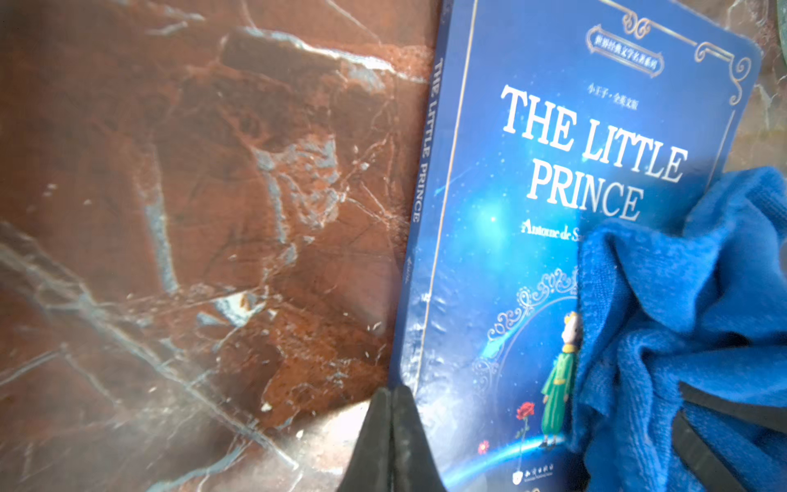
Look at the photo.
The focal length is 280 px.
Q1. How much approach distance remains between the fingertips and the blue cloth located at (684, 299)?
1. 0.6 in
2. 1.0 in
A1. 2. 1.0 in

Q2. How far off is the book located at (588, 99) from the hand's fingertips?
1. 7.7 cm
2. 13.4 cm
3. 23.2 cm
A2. 2. 13.4 cm

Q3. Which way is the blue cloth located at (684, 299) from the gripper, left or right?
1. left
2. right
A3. 2. right

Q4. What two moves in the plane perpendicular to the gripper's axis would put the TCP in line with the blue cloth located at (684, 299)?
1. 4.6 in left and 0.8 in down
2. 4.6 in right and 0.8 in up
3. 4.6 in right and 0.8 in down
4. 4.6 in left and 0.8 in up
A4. 2. 4.6 in right and 0.8 in up

